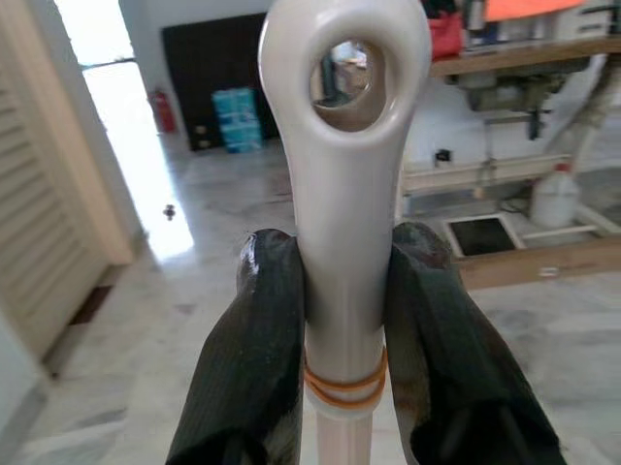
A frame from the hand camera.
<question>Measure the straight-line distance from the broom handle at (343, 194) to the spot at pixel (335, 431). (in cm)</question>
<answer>8.2</answer>
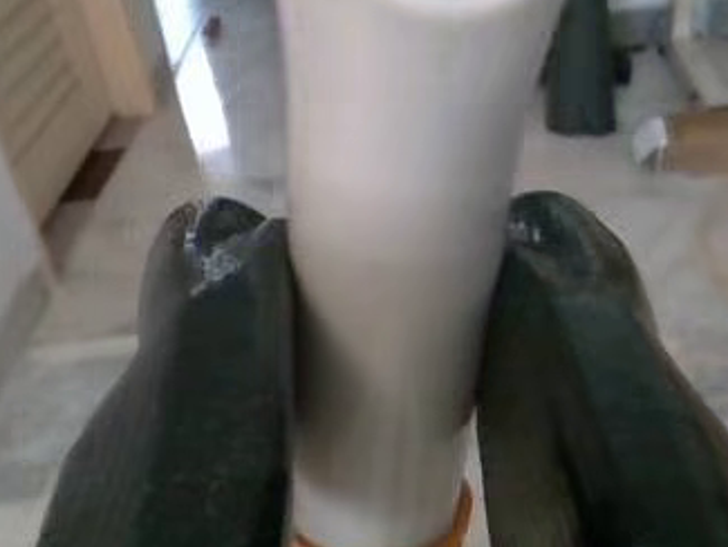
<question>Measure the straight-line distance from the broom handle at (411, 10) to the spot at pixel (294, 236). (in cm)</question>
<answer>2.8</answer>
